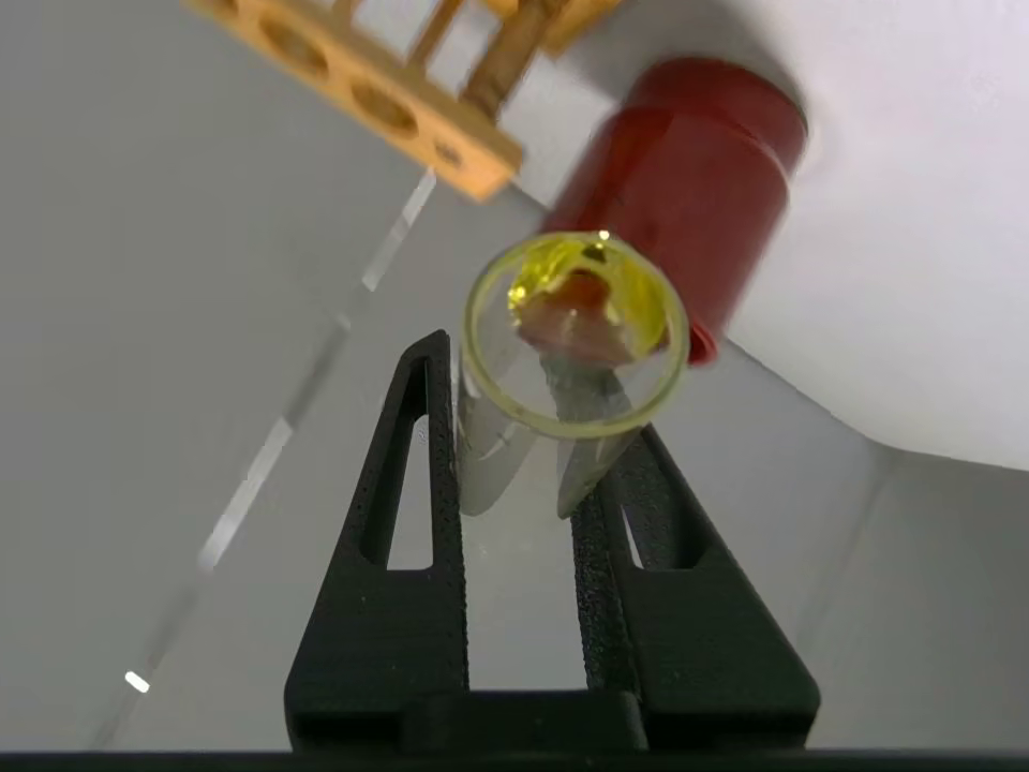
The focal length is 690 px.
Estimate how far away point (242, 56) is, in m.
0.384
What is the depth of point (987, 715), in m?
0.577
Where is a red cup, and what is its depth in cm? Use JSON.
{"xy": [689, 162], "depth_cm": 23.1}
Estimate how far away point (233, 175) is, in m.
0.387
